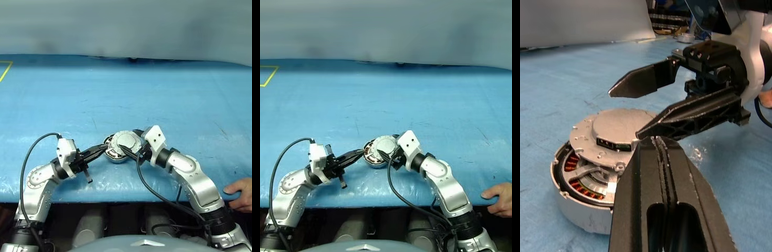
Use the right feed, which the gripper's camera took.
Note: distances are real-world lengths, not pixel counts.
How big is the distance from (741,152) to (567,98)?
25.5 centimetres

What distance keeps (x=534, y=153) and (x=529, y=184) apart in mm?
42

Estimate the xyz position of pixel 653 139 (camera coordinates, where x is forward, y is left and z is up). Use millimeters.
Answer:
(97, -3, -6)

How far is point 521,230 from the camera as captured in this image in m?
0.129

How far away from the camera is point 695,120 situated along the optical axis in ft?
0.440

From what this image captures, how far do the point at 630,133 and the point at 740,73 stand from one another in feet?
0.321

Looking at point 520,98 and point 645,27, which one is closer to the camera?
point 520,98

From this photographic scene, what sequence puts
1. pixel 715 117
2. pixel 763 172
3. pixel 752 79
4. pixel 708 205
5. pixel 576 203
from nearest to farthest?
pixel 708 205 < pixel 576 203 < pixel 715 117 < pixel 752 79 < pixel 763 172

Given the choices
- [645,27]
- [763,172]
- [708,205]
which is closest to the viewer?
[708,205]

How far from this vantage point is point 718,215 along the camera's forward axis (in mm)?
59

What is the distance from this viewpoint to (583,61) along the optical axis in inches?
20.68

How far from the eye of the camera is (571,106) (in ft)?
0.970

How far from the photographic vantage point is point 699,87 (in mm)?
183

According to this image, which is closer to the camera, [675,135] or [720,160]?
[675,135]

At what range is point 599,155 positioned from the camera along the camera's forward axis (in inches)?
5.68

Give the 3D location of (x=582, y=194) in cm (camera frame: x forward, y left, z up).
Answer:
(12.5, 3.9, -4.2)

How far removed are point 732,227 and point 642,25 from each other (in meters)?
0.973

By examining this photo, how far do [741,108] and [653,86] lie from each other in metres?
0.080

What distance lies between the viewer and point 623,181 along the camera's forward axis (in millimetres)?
69

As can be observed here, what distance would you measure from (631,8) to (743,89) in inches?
34.00

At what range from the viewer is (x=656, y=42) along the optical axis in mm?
924

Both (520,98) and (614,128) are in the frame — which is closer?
(614,128)

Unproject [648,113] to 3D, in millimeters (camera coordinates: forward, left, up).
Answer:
(176, -2, 10)
